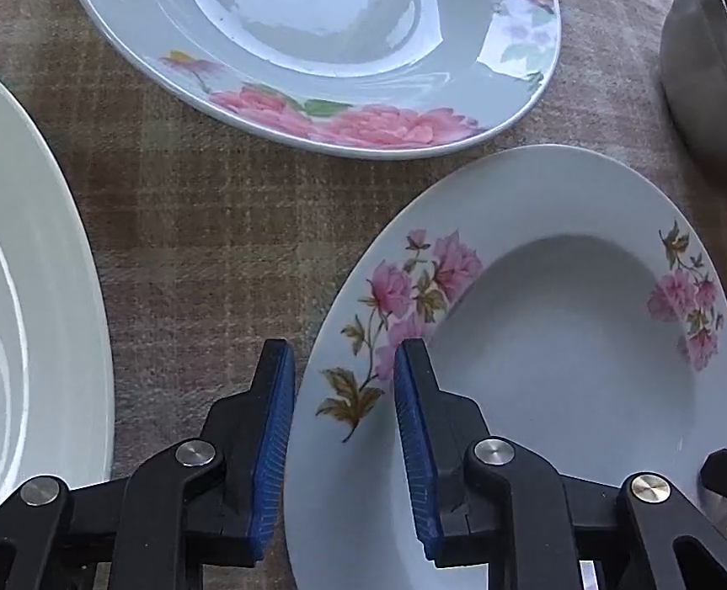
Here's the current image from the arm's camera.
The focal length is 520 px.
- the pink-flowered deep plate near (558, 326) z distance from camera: 17.3 cm
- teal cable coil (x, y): not in frame
